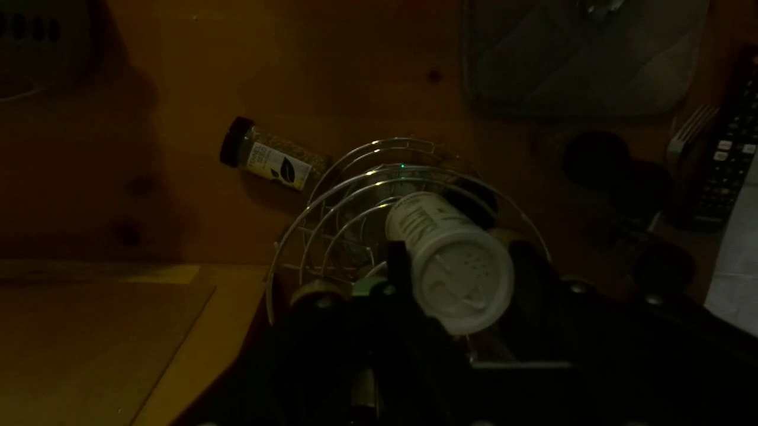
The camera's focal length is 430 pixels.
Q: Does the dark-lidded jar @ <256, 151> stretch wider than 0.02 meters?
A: Yes.
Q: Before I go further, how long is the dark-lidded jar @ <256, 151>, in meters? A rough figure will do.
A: About 0.09 meters.
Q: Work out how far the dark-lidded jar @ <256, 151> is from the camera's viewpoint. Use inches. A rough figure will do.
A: About 15 inches.
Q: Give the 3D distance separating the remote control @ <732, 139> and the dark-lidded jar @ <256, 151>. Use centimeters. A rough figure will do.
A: About 42 centimeters.
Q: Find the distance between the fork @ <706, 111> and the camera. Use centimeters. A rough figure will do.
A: About 40 centimeters.
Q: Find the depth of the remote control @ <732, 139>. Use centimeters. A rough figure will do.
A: About 39 centimeters.
